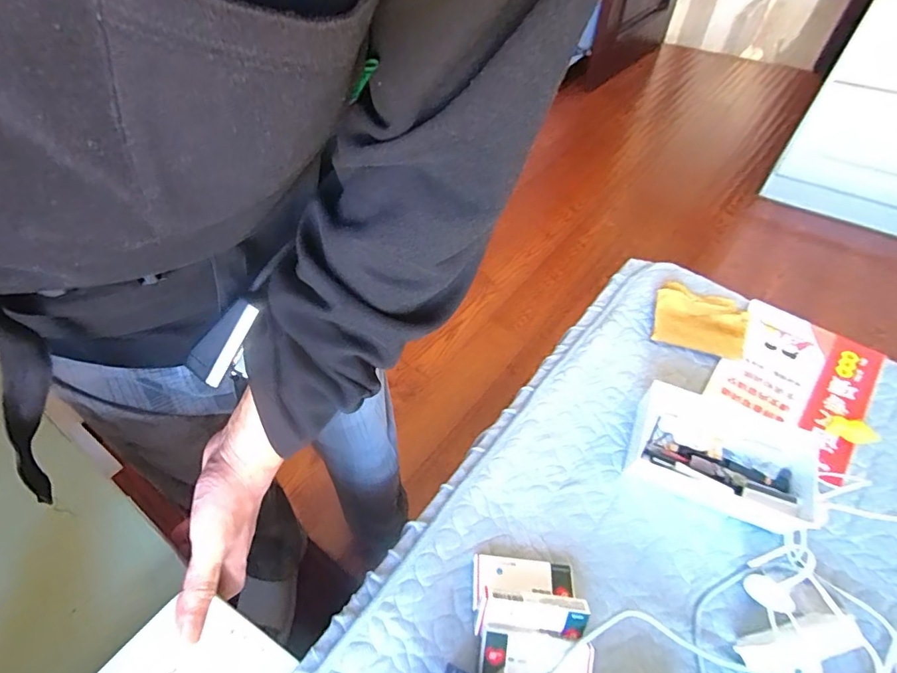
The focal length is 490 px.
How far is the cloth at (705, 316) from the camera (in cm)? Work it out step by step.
Endpoints: (653, 309), (745, 333)
Real size: about 16.9 cm
Size in the image = sqrt((745 - 653)^2 + (333 - 309)^2) = 95 px
Distance from the camera = focal length * real size / size in the image = 490 * 16.9 / 95 = 87.2 cm
